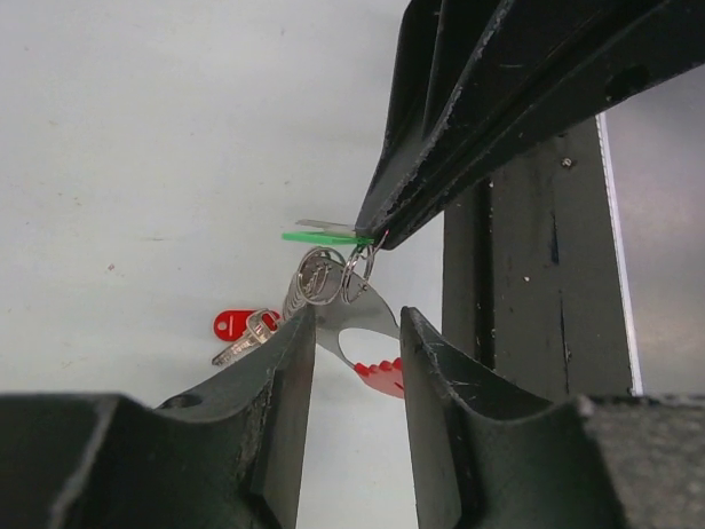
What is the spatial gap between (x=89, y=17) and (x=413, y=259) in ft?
1.164

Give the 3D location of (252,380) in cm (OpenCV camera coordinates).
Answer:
(-1.9, 2.2, 8.6)

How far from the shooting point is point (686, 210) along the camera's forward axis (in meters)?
0.423

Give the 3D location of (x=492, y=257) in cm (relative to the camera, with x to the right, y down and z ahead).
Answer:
(11.7, -0.6, 37.1)

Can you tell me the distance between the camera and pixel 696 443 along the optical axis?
0.031 meters

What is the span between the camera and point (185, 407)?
0.233 feet

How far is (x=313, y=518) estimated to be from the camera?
287 millimetres

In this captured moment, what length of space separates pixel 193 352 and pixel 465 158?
25.5cm

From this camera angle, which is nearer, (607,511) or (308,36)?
(607,511)

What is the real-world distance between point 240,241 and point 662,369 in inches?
14.01

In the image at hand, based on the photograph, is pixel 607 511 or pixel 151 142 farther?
pixel 151 142

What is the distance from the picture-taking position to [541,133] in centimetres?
11.0

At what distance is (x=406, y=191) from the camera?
12.7cm

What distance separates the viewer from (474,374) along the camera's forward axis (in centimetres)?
8.9

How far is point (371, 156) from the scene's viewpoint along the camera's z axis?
391 mm

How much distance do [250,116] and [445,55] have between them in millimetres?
303

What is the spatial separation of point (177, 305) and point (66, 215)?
10.8cm

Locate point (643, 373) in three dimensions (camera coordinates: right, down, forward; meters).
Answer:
(0.236, 0.089, 0.355)

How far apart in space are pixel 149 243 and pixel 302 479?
7.90 inches

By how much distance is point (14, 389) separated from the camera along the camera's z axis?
0.945 ft

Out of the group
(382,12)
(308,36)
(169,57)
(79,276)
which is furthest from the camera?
(382,12)

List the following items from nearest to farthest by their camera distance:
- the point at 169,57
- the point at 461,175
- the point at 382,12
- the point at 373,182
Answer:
the point at 461,175 < the point at 373,182 < the point at 169,57 < the point at 382,12
